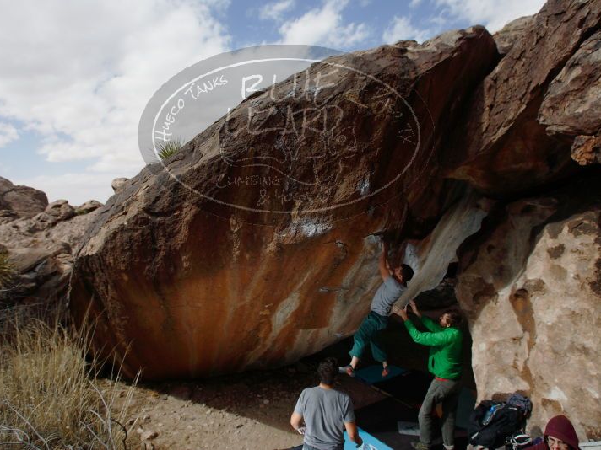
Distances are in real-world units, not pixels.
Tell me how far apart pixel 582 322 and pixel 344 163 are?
2138 millimetres

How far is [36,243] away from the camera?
19.1 feet

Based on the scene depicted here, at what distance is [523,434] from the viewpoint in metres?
3.12

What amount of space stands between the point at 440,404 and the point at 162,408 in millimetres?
2780

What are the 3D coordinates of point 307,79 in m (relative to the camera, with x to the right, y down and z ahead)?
(0.06, -1.25, 3.64)

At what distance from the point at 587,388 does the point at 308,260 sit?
2.33 meters

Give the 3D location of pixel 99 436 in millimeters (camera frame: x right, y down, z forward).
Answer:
(-1664, 1746, 3436)

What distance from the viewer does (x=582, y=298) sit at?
3.18 m

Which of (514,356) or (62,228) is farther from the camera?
(62,228)

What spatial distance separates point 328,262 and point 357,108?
1.48m

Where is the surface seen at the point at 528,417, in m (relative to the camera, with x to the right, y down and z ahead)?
(1.74, 1.47, 3.27)

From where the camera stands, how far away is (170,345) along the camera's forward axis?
4.45m

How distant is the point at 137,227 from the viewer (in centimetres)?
376

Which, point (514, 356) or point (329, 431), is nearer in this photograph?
point (329, 431)

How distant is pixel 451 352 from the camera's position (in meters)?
3.53

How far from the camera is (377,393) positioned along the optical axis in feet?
16.2

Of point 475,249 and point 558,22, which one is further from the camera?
point 475,249

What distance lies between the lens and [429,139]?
3.82 m

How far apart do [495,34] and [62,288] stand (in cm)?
573

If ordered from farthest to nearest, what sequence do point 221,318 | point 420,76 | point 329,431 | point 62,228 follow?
point 62,228 → point 221,318 → point 420,76 → point 329,431

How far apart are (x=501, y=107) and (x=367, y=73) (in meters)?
1.15

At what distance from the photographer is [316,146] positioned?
3608 mm

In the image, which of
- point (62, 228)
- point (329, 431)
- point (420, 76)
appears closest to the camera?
point (329, 431)
